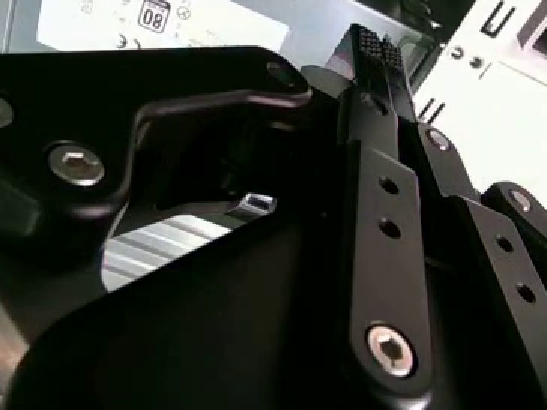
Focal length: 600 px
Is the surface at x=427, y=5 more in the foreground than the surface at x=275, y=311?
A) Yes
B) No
B)

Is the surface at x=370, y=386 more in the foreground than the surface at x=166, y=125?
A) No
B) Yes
B)

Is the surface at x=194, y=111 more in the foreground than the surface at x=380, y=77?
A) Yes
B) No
A)

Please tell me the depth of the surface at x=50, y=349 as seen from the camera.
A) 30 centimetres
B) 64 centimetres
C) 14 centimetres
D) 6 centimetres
D)

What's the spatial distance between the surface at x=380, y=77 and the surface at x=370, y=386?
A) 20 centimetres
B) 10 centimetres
B)

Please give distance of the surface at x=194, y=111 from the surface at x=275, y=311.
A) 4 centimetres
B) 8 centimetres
A)

